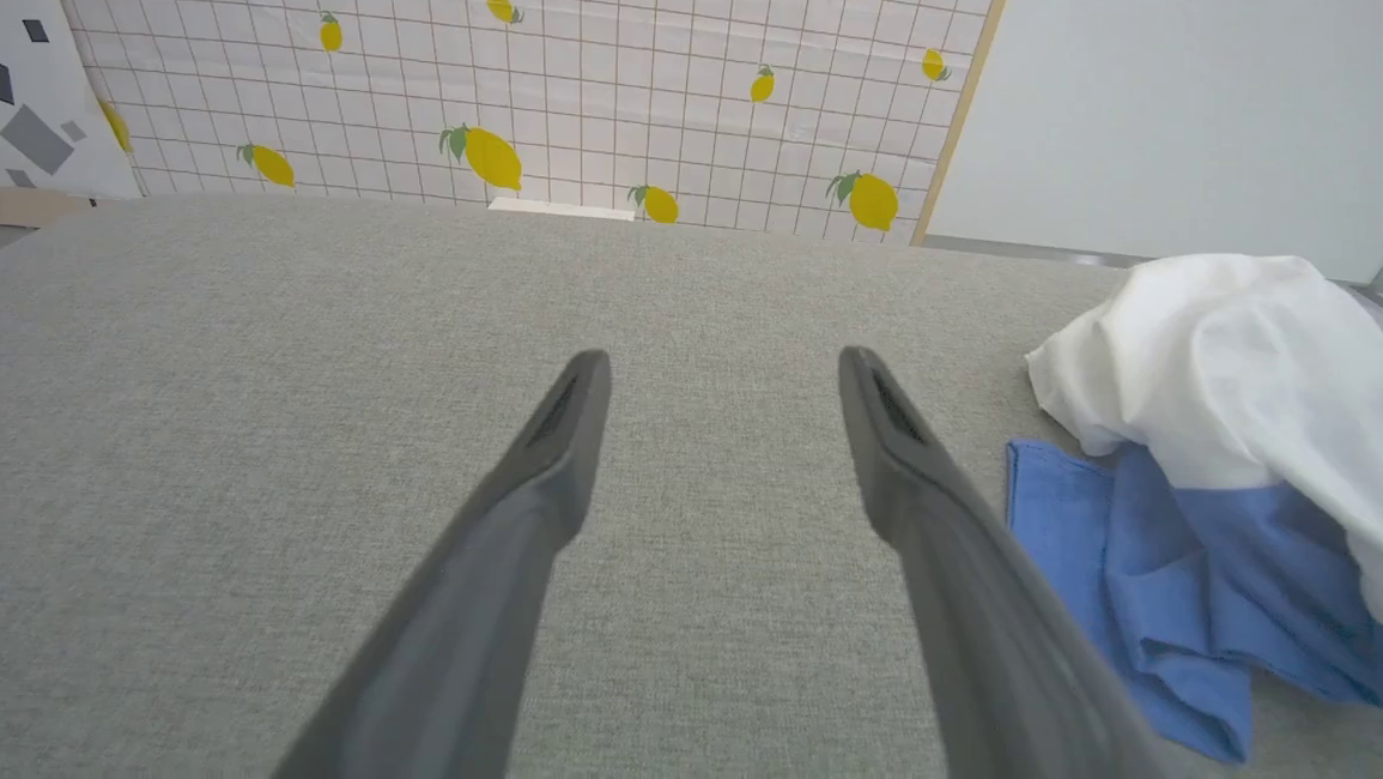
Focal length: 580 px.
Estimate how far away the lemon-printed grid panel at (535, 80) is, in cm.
83.0
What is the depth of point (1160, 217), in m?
1.12
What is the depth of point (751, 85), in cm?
82.0
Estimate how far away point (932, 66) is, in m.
0.81
